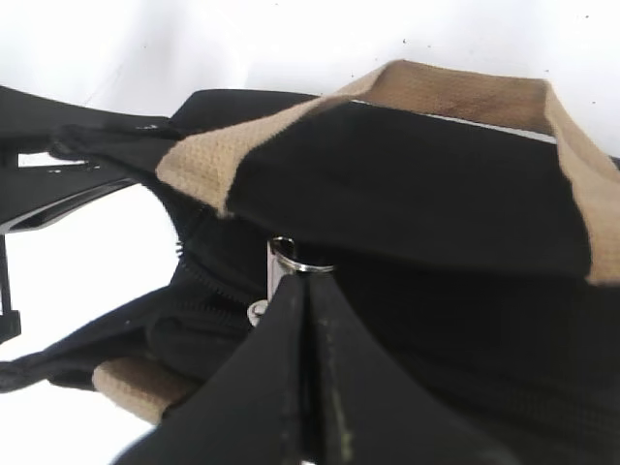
The range from the camera to pixel column 331, row 400 is 0.069m.
The range from the camera to pixel column 172, row 174 is 0.143m.
The range from the camera to pixel column 327, row 284 is 0.111m.
The range from the camera to pixel column 63, row 77 is 0.364m.
The range from the camera to pixel column 333, row 358 is 0.081m.
The range from the camera to pixel column 81, row 95 is 0.361m.
